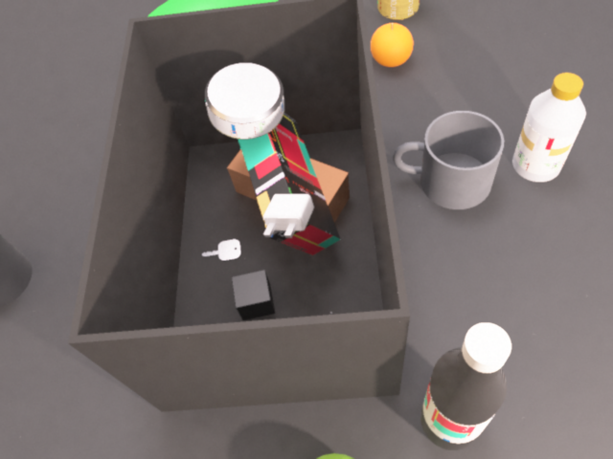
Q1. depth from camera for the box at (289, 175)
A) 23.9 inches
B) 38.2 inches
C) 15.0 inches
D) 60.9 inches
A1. A

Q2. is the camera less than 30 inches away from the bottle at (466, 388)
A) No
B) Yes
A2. B

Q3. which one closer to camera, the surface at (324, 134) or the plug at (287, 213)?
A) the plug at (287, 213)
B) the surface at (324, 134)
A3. A

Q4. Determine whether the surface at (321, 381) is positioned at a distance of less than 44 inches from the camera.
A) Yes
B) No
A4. A

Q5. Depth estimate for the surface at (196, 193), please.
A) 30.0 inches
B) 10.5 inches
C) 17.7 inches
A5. A

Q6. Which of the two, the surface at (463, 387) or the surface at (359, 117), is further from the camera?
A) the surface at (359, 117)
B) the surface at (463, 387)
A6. A

